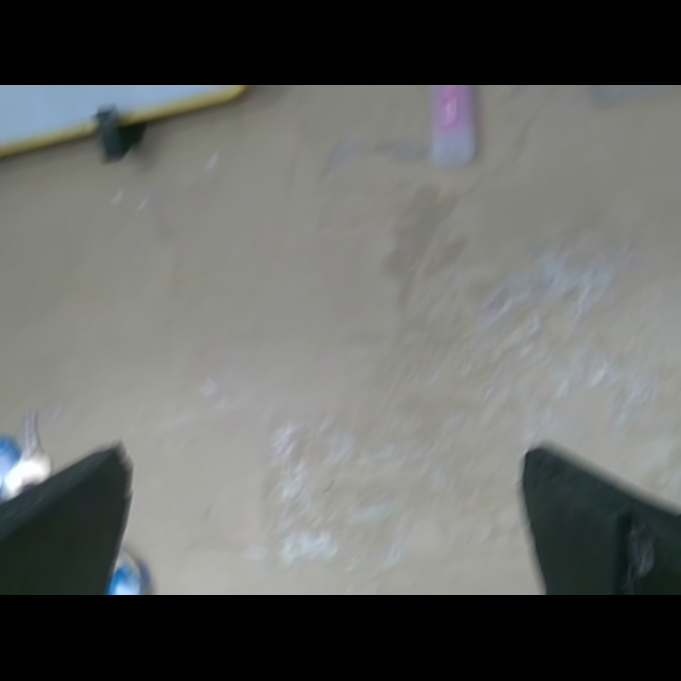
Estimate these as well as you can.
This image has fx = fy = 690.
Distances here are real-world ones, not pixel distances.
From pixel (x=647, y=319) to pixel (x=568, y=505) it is 10 in.
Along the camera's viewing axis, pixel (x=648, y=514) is 4 in out.
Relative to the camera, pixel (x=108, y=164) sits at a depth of 19 in.
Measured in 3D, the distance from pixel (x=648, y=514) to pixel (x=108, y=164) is 18 in.
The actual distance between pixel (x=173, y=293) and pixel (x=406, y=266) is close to 6 in.
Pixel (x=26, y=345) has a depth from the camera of 18 in.
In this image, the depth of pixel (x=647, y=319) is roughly 13 in.
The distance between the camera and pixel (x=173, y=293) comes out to 17 in.
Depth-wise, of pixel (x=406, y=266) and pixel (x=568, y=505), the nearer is pixel (x=568, y=505).
